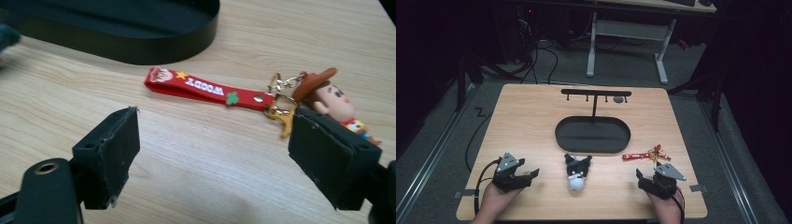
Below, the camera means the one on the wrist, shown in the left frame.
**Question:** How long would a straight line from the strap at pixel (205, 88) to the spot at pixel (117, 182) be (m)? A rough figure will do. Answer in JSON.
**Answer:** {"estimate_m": 0.11}

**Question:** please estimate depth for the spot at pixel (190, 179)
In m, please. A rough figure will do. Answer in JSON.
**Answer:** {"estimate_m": 0.13}

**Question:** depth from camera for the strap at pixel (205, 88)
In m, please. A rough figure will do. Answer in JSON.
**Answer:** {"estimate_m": 0.17}

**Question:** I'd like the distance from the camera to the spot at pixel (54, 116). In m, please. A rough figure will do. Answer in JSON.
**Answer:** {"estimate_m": 0.16}

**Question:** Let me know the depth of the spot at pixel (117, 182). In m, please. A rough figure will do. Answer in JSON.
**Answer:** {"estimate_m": 0.08}

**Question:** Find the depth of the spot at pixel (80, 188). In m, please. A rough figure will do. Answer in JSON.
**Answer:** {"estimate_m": 0.06}

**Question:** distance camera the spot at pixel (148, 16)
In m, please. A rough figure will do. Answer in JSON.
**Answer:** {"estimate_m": 0.26}

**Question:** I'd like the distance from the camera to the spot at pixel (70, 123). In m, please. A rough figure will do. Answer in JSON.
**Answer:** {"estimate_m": 0.15}

